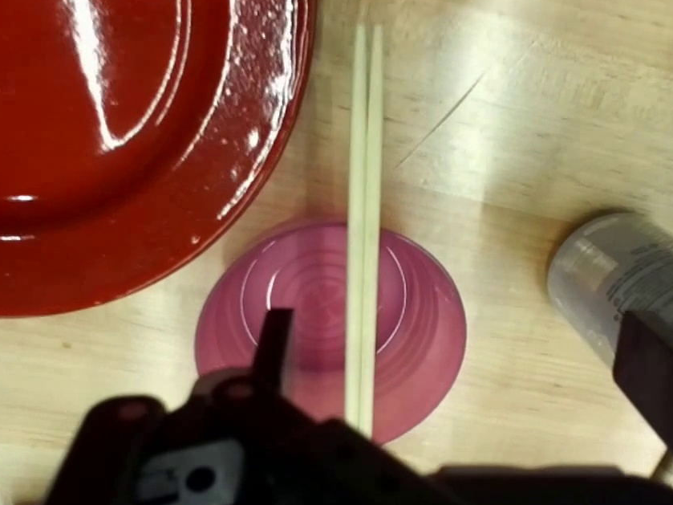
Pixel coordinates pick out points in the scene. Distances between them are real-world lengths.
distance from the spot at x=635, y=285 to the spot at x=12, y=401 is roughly 30.3 cm
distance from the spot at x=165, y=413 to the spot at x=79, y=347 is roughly 21.1 cm
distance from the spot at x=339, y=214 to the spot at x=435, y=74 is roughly 7.7 cm
